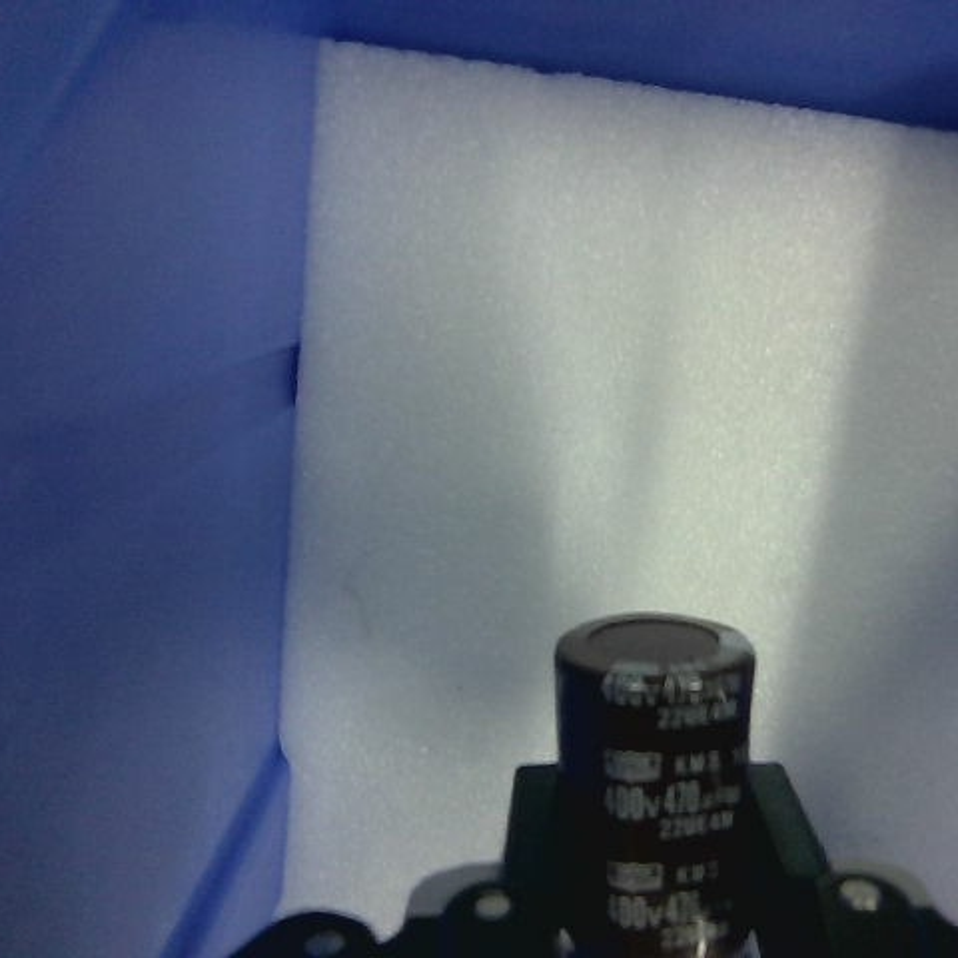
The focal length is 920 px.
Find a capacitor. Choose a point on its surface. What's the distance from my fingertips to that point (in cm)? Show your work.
Where the fingertips would meet: pixel (649, 820), depth ≈ 16.0 cm
Capacitor: pixel (651, 687), depth ≈ 13.2 cm
Forward = object depth - fingertip depth = 13.2 - 16.0 = -2.8 cm
Right of the fingertips ≈ -0.2 cm
Down from the fingertips ≈ -2.9 cm
Total distance = sqrt(forward^2 + right^2 + down^2) = sqrt((-2.8)^2 + (-0.2)^2 + (-2.9)^2) = 4.0 cm
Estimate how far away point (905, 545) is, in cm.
20.3
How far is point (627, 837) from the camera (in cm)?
13.1
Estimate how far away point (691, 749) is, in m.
0.13
